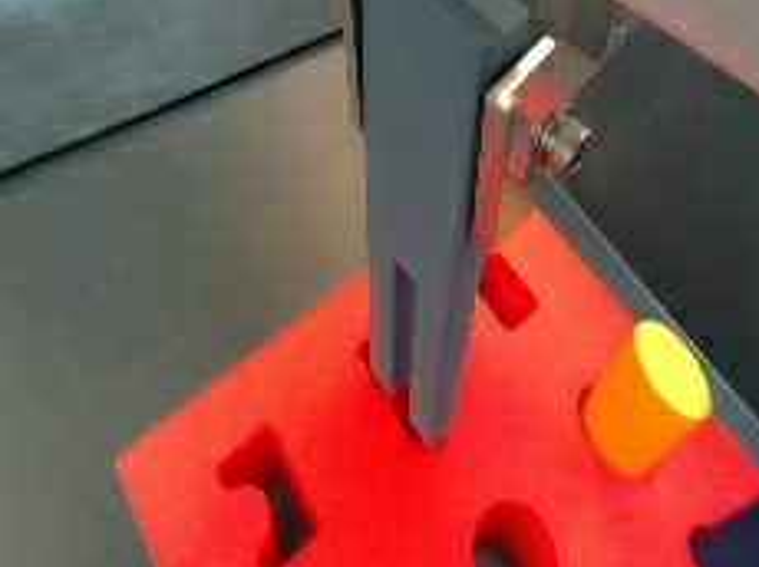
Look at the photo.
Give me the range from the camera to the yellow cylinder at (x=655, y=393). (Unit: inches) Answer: Approx. 8 in.
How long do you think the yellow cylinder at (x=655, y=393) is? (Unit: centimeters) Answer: Approx. 5 cm.
